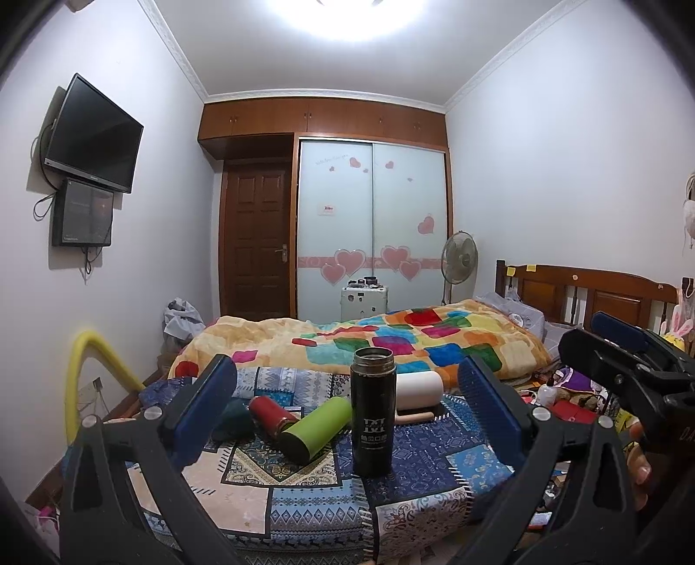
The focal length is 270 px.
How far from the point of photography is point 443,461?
1.160 feet

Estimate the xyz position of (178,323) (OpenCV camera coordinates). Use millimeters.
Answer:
(-1219, 314, 1630)

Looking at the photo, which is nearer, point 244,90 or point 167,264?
point 167,264

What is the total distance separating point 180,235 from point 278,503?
7.631 feet

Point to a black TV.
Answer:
(94, 135)

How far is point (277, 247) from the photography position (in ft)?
9.570

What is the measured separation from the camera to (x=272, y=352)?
2.771ft

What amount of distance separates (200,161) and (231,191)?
582 millimetres

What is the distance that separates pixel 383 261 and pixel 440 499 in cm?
227.6

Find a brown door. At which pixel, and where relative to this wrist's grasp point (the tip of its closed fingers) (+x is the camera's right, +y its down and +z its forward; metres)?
(256,239), offset (-1.029, -0.490, 2.752)

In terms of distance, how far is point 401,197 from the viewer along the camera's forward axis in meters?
2.451

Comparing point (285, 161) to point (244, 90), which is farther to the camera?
point (285, 161)

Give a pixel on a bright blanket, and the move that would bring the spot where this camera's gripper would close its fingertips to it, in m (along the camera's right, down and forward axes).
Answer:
(417, 343), offset (0.295, 0.236, 0.952)

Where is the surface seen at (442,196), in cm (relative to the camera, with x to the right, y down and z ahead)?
(95.7, -84.8, 250.1)

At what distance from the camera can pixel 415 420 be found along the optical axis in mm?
481

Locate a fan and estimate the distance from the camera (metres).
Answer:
[459, 261], 2.004 metres

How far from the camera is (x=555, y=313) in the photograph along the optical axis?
1213 millimetres

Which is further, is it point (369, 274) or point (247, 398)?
point (369, 274)

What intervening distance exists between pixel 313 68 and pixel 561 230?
2.295m

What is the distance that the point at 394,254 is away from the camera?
248.6 cm

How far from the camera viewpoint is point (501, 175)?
5.524 ft
